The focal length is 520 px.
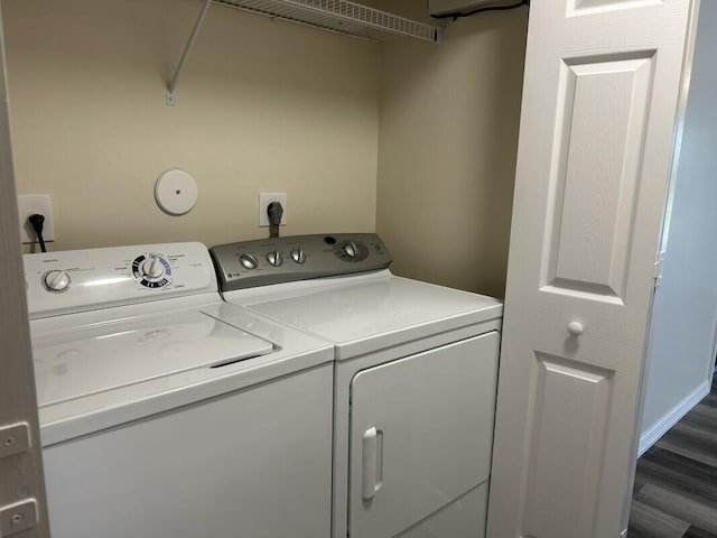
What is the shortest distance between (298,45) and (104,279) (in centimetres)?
105

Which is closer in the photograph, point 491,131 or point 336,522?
point 336,522

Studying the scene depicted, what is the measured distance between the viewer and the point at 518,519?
1659 millimetres

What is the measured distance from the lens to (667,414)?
2789mm

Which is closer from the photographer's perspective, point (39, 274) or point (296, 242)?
point (39, 274)

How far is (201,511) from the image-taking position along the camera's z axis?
3.20 ft

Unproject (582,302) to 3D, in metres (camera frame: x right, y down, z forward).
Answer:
(0.63, 0.09, 1.45)

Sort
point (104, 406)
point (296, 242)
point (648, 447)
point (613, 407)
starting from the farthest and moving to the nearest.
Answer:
point (648, 447), point (296, 242), point (613, 407), point (104, 406)

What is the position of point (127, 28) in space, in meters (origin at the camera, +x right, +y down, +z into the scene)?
(-0.64, -0.66, 1.43)

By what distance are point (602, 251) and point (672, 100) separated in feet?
1.32

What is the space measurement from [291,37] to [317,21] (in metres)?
0.11

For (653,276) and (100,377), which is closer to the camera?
(100,377)

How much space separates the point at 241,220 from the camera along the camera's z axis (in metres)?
1.76

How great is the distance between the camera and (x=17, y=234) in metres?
0.54

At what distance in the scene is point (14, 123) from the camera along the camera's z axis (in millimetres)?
1286

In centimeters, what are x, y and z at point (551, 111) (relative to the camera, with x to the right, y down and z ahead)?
(53, -43, 143)

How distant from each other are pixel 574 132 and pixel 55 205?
4.59 ft

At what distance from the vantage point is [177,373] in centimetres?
97

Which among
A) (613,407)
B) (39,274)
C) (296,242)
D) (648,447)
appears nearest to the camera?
(39,274)

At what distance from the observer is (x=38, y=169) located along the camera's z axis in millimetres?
1335

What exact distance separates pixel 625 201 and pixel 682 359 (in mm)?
2001

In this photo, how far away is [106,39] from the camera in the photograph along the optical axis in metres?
1.40

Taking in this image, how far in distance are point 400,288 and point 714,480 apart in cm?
177
